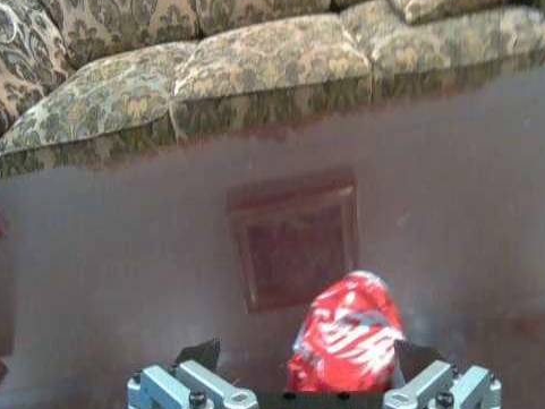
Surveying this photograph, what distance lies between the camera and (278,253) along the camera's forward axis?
1.361 feet

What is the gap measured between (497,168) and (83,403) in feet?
1.64

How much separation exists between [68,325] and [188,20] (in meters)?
1.26

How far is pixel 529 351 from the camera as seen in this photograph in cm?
27.5

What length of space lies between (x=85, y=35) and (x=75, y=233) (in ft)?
3.88

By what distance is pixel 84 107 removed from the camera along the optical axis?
1.07 meters

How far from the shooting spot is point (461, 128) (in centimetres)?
54.2

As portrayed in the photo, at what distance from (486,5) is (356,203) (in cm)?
88.5

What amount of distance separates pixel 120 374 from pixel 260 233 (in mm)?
189

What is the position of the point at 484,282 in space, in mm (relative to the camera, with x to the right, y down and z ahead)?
(198, 55, 331)

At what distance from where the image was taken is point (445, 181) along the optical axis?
1.488 ft

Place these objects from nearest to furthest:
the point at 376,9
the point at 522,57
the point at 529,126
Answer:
1. the point at 529,126
2. the point at 522,57
3. the point at 376,9

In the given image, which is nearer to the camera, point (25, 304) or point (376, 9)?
point (25, 304)

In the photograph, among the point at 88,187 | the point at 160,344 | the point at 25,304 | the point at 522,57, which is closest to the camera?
the point at 160,344

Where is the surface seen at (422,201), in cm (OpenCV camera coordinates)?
(18.0, -0.3, 43.5)

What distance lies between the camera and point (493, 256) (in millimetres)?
352

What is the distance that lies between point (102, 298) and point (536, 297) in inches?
17.17

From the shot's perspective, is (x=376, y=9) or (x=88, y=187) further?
(x=376, y=9)

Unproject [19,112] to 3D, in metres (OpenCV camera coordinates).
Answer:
(-0.756, -0.205, 1.141)

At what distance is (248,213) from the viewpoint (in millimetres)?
482

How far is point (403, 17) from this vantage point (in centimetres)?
110.3

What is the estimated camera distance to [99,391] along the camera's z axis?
0.33 m

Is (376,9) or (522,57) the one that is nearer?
(522,57)
